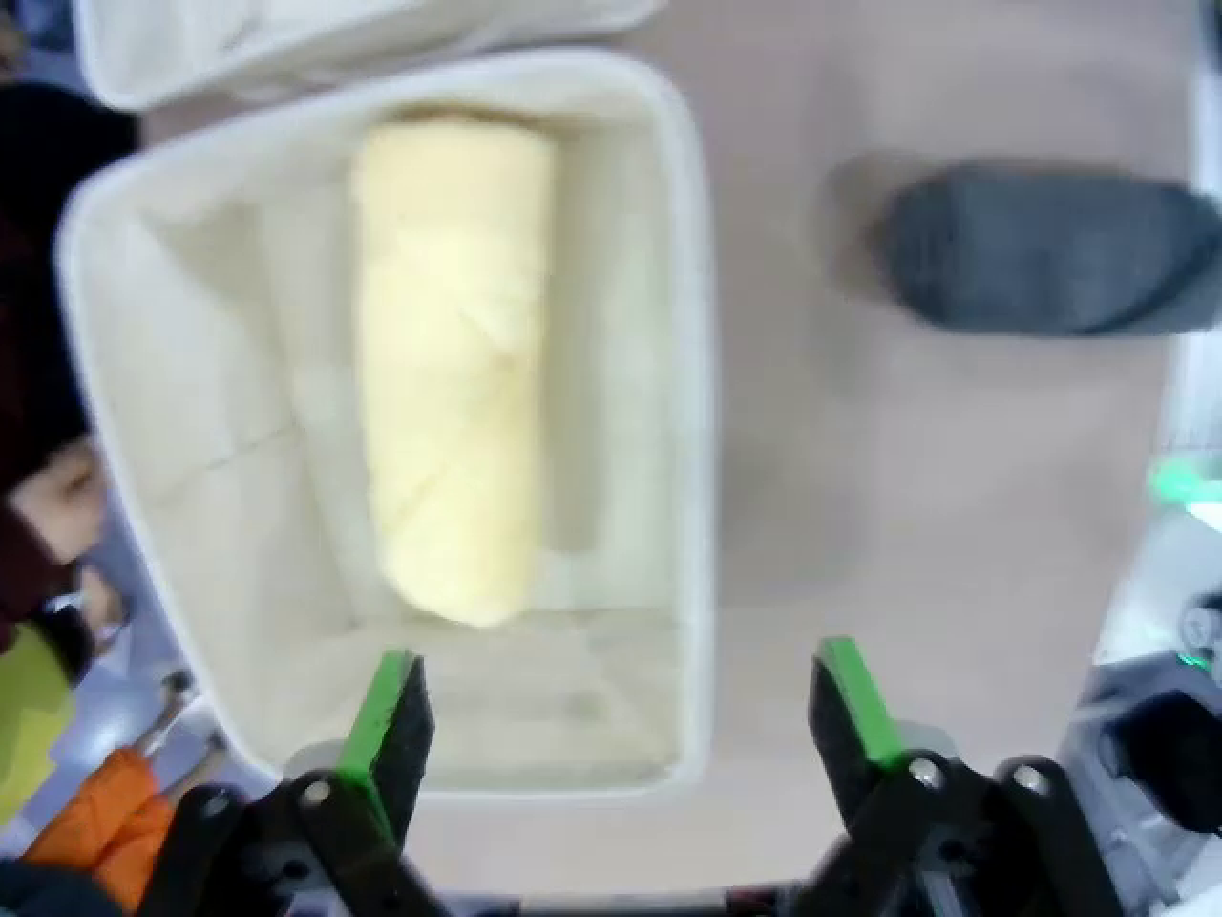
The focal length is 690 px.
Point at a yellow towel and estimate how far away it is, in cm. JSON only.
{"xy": [461, 365], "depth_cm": 26.6}
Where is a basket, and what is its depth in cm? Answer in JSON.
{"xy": [692, 480], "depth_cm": 21.9}
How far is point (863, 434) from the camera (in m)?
0.349
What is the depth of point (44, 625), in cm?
134.4
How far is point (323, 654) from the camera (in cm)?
36.2
